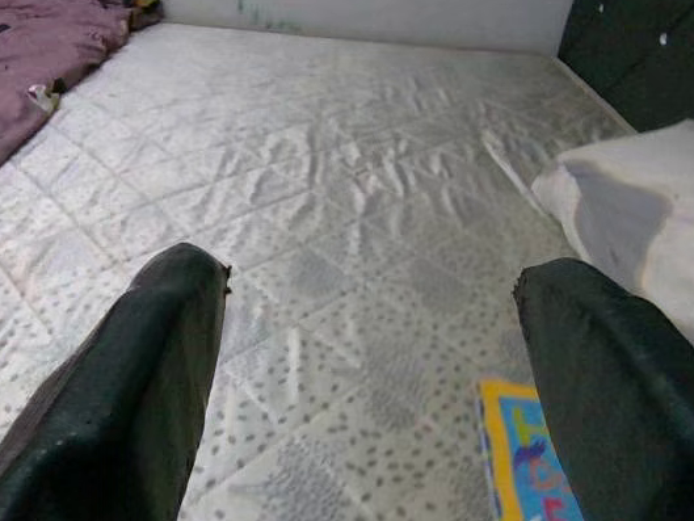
Q: Give me the depth of the spot at (248, 404). I need it in mm.
A: approx. 475 mm
Q: From this vantage point, how far off is the spot at (256, 75), in mm?
A: approx. 1123 mm
Q: how far away is the spot at (67, 314) from the camera in this shot
I need it in mm.
A: approx. 539 mm
Q: How much distance separates the camera from the spot at (318, 155), in mm?
A: approx. 865 mm
Q: What distance is the spot at (270, 498) from the camera at, in mm?
A: approx. 411 mm
Q: The spot at (504, 106) and the spot at (589, 398): which is further from the camera?
A: the spot at (504, 106)
Q: Say how far the spot at (318, 155) is from the spot at (256, 75). I need it in mm.
A: approx. 371 mm
